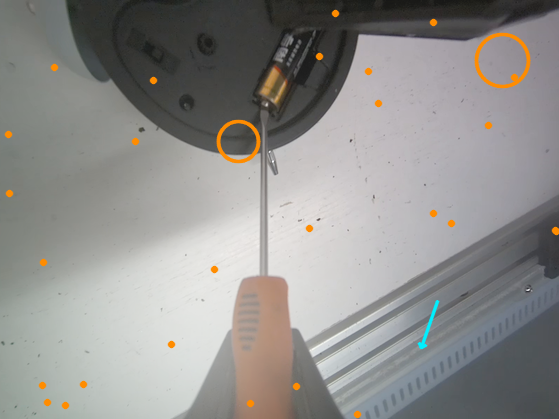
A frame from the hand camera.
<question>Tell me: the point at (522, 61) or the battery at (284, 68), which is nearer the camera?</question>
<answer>the battery at (284, 68)</answer>
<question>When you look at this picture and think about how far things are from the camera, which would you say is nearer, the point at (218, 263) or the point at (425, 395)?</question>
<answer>the point at (218, 263)</answer>
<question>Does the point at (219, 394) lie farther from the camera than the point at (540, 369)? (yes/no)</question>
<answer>no</answer>
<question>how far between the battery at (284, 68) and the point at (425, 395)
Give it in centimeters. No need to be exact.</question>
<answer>35 centimetres</answer>
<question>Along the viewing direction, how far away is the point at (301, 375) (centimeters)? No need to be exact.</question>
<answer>7 centimetres</answer>
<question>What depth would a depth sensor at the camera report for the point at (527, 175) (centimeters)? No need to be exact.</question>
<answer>26 centimetres</answer>
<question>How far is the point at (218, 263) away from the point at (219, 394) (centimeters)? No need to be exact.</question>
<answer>11 centimetres</answer>
